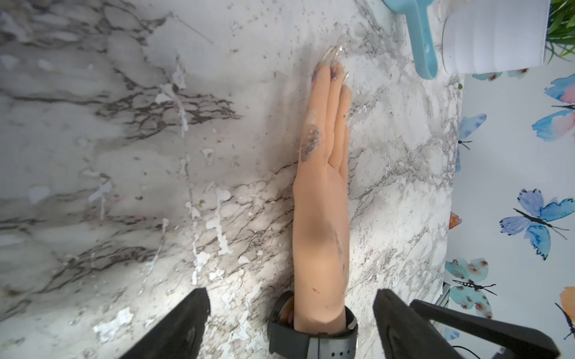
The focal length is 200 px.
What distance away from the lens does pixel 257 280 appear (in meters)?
0.159

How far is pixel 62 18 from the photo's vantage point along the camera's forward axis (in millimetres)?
83

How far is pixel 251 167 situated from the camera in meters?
0.145

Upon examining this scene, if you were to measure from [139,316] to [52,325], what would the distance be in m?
0.033

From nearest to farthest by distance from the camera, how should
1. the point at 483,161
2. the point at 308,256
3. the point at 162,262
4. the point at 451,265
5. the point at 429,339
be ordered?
the point at 429,339 → the point at 162,262 → the point at 308,256 → the point at 483,161 → the point at 451,265

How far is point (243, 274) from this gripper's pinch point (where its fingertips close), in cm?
6.6

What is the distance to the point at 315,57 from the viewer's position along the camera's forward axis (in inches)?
6.79

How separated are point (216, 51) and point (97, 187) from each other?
0.094 meters

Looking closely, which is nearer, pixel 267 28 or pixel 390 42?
pixel 267 28

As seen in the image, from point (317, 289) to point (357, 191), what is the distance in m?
0.128

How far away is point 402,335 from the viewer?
6.9 centimetres

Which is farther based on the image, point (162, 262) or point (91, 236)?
point (162, 262)

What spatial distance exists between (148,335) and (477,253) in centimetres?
73.8

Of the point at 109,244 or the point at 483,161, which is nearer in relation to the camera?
the point at 109,244

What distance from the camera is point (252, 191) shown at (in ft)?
0.485

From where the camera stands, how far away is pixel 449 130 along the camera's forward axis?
439 mm

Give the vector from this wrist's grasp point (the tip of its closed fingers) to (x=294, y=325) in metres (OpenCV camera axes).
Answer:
(0.004, 0.052, 0.060)

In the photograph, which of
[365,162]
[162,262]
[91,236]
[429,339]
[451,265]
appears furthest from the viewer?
[451,265]

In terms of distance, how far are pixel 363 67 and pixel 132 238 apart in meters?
0.243

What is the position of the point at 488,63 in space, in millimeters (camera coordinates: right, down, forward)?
(304, -172, 307)

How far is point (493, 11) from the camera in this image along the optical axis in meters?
0.280

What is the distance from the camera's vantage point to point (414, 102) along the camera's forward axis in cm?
31.0

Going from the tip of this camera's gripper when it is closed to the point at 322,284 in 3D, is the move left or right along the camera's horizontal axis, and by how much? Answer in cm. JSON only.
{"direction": "right", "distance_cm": 2.2}

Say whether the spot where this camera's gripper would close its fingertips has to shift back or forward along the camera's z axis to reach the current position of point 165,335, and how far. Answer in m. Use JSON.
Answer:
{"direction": "back", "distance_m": 0.029}

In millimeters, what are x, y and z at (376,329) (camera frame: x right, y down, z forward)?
(134, 211, 309)

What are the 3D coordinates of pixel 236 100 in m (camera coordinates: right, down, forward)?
(-0.035, -0.051, 0.133)

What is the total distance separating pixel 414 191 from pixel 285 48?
0.314m
